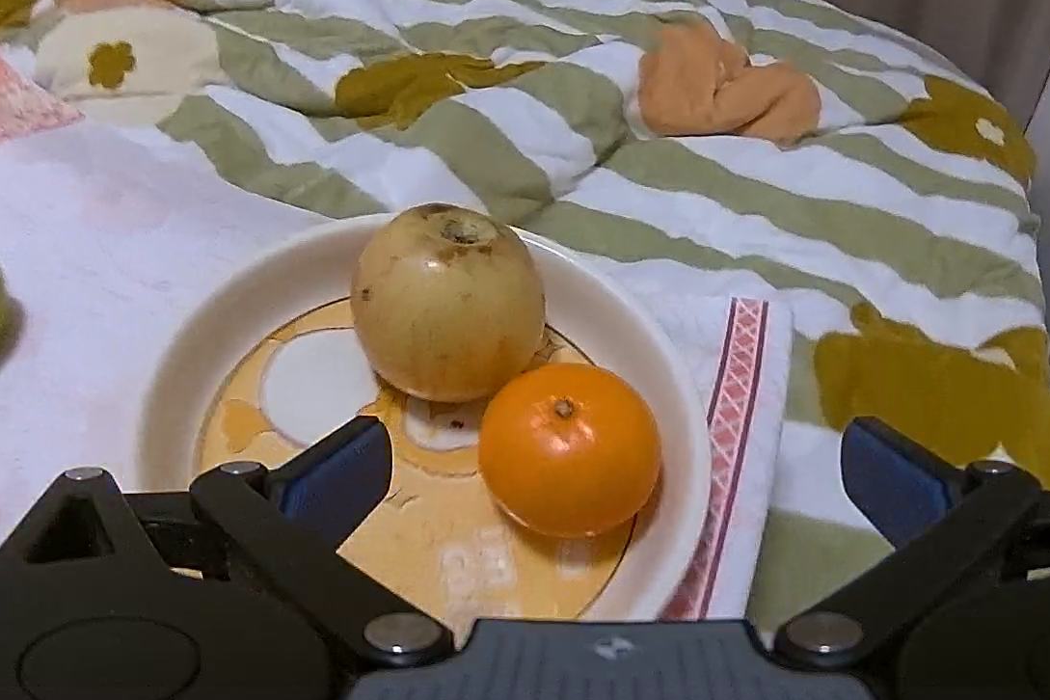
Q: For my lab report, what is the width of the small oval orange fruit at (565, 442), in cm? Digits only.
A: 5.7
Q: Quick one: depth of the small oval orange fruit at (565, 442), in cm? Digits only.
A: 21.1
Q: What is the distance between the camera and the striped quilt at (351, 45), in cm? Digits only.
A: 76.0
